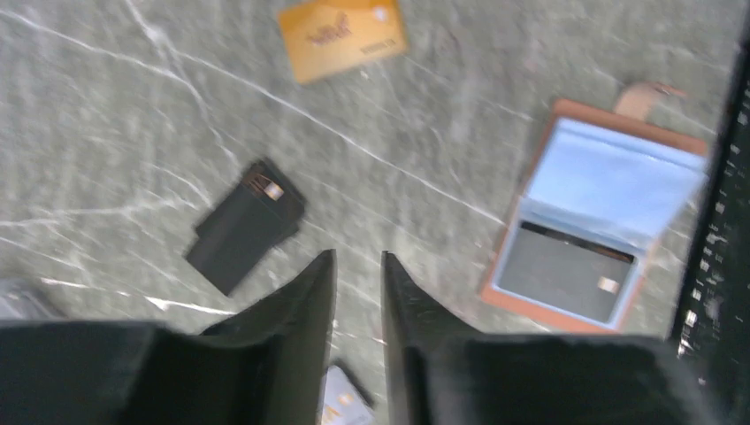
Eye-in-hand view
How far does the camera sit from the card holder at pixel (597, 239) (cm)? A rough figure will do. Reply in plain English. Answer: From the lens, the card holder at pixel (597, 239) is about 27 centimeters away.
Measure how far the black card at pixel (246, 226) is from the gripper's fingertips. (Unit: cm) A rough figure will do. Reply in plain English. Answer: Distance from the fingertips to the black card at pixel (246, 226): 19 centimeters.
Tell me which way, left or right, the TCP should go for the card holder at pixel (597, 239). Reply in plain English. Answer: In the photo, the card holder at pixel (597, 239) is found to the right of the gripper.
